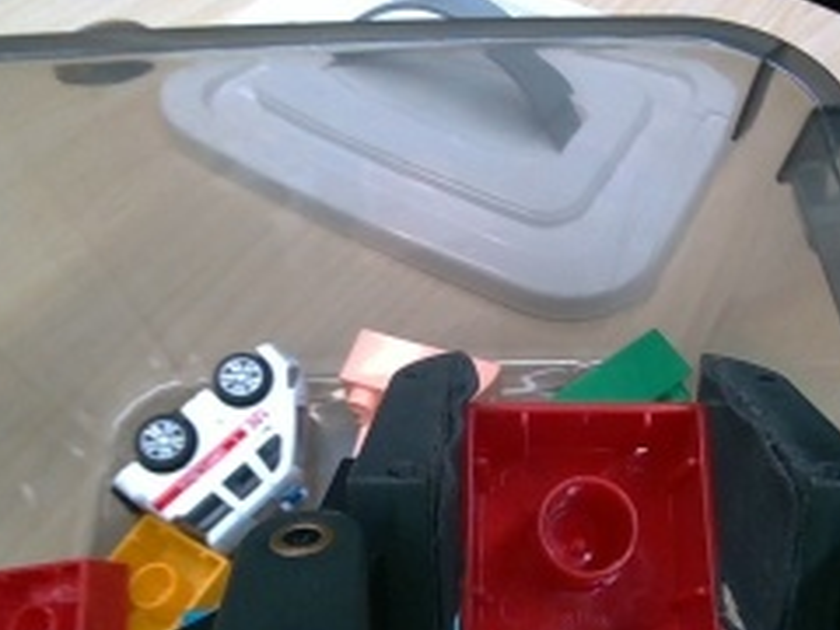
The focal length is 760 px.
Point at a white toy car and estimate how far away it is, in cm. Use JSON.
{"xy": [215, 470], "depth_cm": 21.8}
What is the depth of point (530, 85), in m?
0.193
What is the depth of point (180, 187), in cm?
21.2
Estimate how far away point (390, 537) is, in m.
0.079
